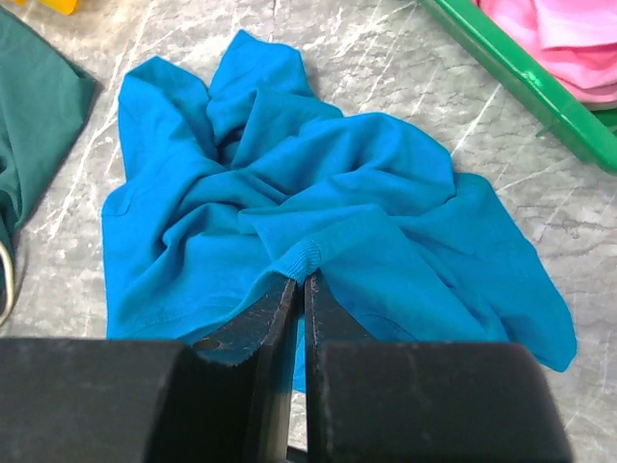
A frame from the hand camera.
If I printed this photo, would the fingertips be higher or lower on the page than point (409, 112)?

Lower

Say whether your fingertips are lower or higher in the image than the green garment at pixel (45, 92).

Lower

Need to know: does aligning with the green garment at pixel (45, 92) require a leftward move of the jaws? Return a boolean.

True

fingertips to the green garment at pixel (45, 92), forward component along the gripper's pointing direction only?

About 23.9 centimeters

